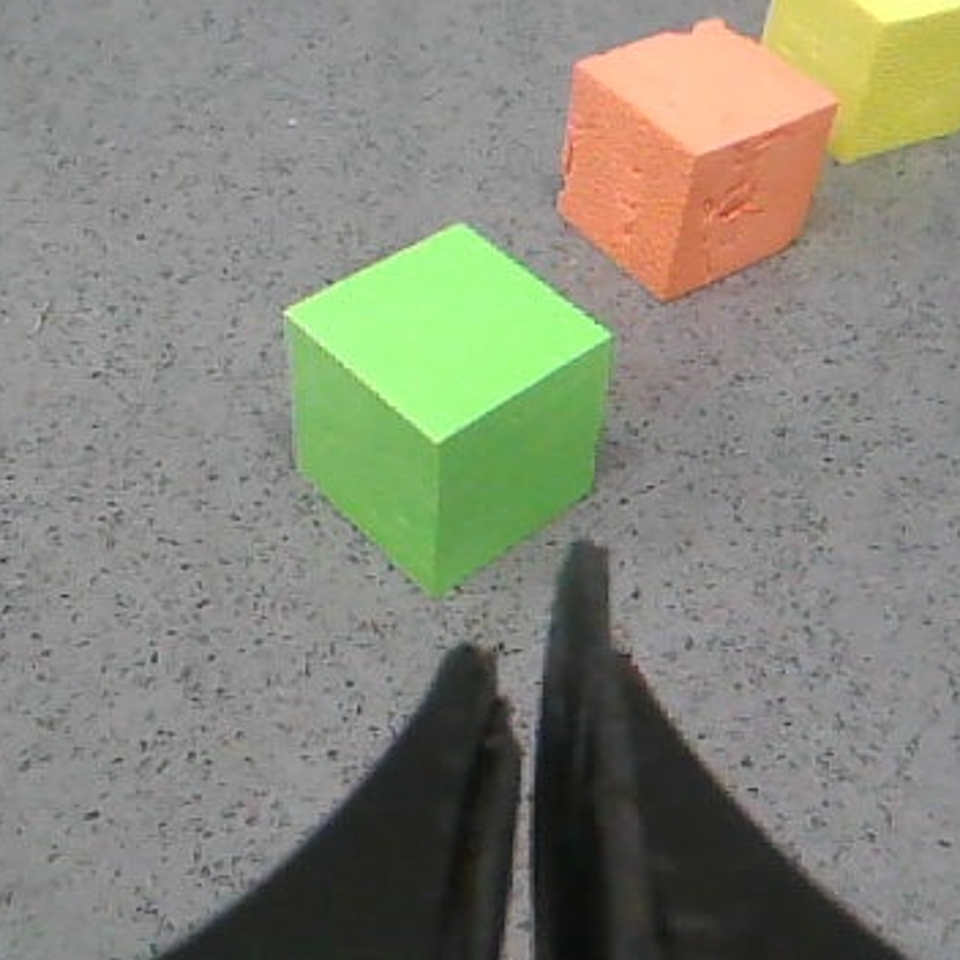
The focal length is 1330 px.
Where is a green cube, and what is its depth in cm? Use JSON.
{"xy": [451, 377], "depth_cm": 32.5}
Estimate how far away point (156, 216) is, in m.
0.453
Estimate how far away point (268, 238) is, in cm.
45.0
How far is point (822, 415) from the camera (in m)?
0.413
